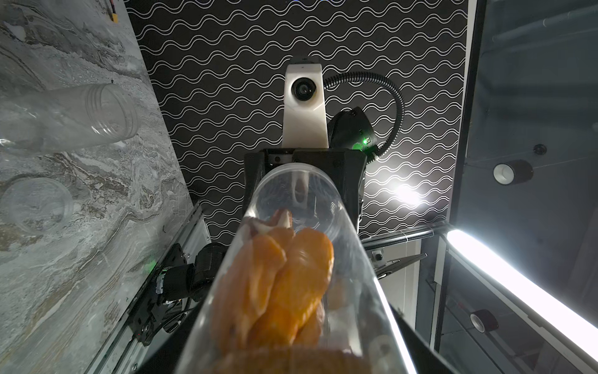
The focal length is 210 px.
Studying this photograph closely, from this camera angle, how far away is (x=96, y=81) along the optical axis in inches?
14.66

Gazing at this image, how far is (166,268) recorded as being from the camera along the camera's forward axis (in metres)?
0.463

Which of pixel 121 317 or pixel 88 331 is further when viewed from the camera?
pixel 121 317

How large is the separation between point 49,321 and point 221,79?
560 mm

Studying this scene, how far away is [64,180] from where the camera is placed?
0.290 meters

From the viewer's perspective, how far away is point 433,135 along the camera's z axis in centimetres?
70.6

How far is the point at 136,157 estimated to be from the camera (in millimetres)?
446

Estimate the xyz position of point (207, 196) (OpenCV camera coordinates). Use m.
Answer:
(-0.292, 0.059, 0.701)

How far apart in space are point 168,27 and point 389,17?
1.996ft

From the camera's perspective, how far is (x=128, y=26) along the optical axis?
19.22 inches

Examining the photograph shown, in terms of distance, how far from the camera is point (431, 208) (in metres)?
0.795

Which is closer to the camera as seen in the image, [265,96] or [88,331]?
[88,331]

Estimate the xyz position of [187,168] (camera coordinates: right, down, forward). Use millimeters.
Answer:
(-343, -25, 667)

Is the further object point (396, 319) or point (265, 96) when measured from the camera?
point (265, 96)

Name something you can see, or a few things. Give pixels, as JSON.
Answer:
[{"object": "clear lid", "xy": [33, 203]}, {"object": "empty clear jar", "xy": [96, 113]}]

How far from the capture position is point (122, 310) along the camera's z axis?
1.146 feet

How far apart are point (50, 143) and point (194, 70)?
419 millimetres

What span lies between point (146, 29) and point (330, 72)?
50.8 centimetres
